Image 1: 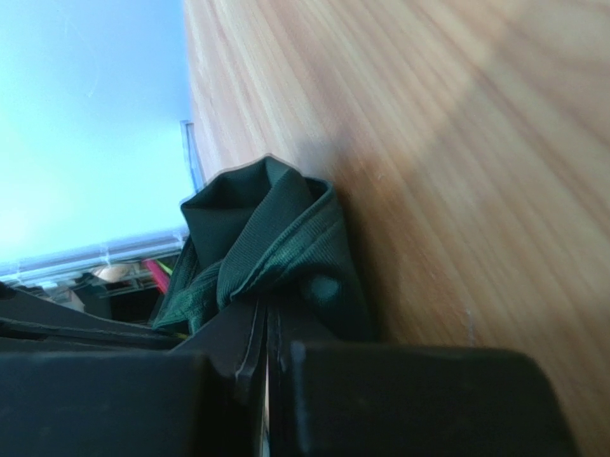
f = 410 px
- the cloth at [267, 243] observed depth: 104 millimetres.
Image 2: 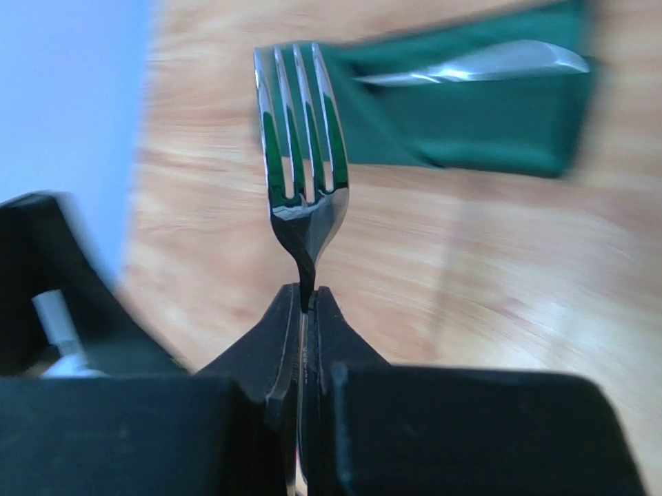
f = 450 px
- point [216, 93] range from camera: 496 millimetres.
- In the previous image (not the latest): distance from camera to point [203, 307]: 113 millimetres.
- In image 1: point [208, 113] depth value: 343 millimetres.
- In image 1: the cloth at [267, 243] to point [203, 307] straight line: 28 millimetres.
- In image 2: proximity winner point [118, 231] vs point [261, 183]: Point [261, 183].
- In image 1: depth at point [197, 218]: 124 millimetres.
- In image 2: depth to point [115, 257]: 709 millimetres.
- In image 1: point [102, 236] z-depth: 718 millimetres.
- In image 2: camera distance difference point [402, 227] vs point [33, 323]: 101 millimetres.
